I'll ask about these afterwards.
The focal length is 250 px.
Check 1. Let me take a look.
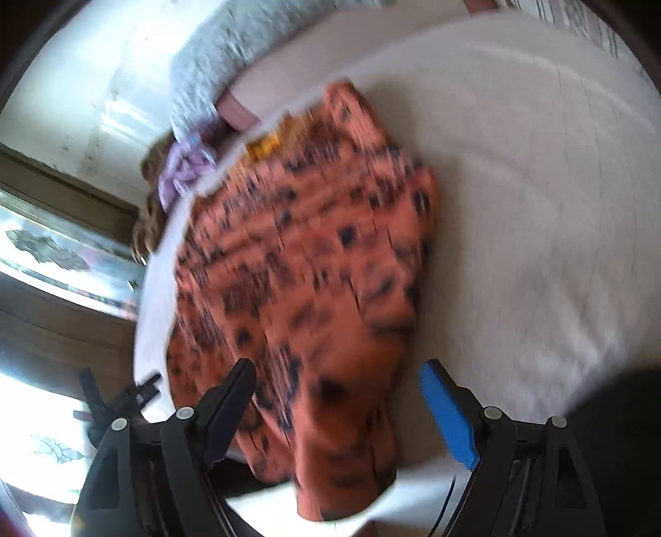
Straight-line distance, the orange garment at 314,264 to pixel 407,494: 204mm.
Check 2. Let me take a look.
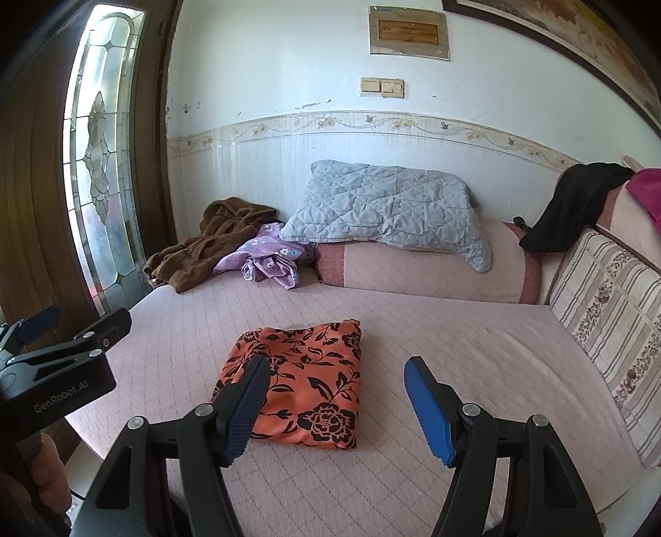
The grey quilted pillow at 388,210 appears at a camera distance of 675mm.
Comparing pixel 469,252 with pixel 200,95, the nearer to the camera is pixel 469,252.
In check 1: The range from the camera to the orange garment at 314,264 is 216mm.
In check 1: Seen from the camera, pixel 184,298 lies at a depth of 349mm.
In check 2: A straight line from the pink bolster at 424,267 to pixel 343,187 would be 354mm long.
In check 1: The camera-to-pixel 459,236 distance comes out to 173mm.
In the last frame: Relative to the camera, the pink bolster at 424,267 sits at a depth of 725mm.
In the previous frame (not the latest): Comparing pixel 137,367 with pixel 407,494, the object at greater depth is pixel 137,367.
